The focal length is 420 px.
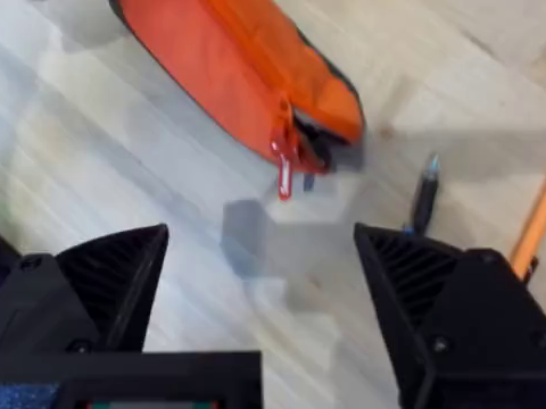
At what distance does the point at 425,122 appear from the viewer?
0.311 metres

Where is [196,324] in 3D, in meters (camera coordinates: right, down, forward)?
(-0.068, 0.106, 0.367)

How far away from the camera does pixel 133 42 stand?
1.126 ft

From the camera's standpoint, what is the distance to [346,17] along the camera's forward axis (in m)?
0.311

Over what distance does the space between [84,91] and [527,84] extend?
34.8 cm

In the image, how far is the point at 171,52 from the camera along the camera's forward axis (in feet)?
0.931

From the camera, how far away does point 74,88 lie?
1.177 ft

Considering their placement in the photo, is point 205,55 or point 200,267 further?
point 200,267

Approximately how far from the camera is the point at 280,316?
1.153 feet

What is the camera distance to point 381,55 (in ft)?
1.018

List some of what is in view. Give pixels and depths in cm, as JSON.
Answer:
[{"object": "bag", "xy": [226, 68], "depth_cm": 25.4}, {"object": "black pen", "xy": [422, 199], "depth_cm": 31.1}]

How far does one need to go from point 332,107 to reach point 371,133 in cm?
7.1

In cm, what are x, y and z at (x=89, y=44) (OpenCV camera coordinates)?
(-15.9, -13.8, 35.1)

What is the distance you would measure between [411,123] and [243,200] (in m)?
0.142

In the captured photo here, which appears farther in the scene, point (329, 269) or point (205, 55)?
point (329, 269)

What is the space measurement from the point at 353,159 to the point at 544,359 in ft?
0.760

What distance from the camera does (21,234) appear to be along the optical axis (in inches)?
15.29

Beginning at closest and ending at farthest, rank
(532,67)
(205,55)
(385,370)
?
(205,55)
(532,67)
(385,370)
